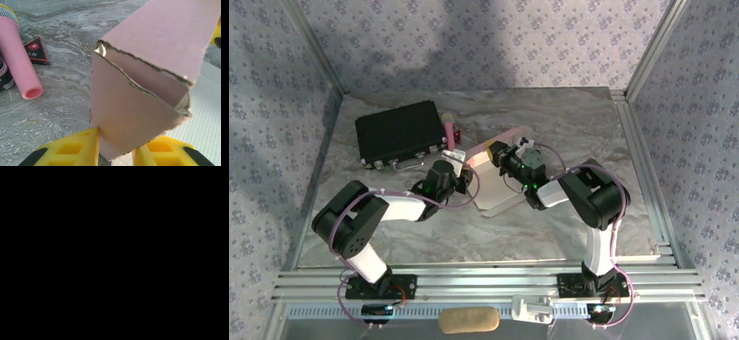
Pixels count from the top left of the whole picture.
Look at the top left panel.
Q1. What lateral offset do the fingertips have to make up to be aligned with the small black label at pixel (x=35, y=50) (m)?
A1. Should be 0.122 metres left.

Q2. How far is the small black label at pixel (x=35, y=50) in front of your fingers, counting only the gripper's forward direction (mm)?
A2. 139 millimetres from the fingertips.

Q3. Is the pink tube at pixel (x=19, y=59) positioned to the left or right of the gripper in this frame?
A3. Going by the photo, left.

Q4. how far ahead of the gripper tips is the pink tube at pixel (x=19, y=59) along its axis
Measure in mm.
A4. Roughly 88 millimetres ahead of the tips.

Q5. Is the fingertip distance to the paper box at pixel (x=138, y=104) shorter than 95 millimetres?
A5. Yep

